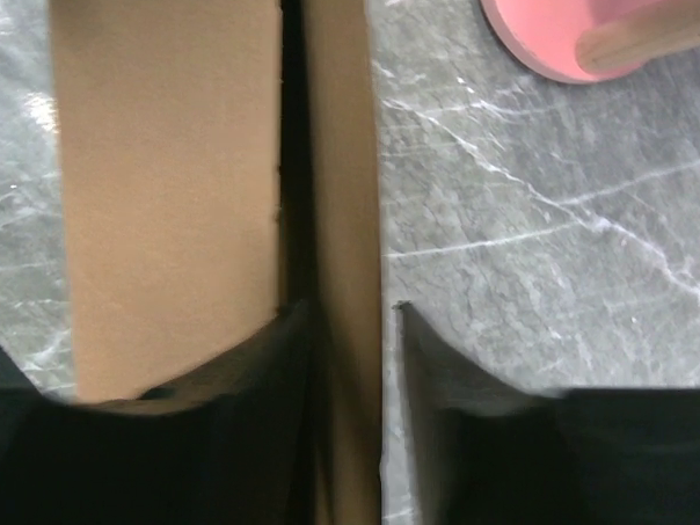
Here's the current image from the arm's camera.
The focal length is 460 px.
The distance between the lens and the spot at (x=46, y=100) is 28 centimeters.
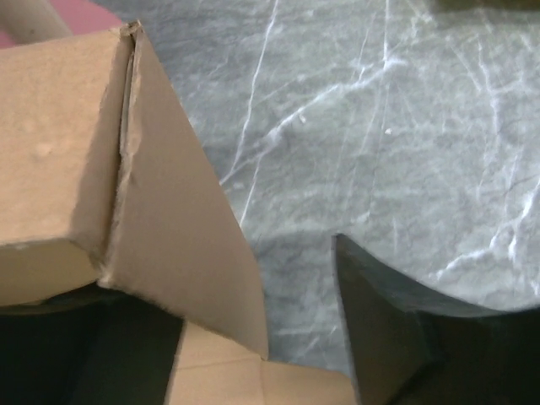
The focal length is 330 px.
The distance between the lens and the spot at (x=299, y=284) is 25 centimeters.
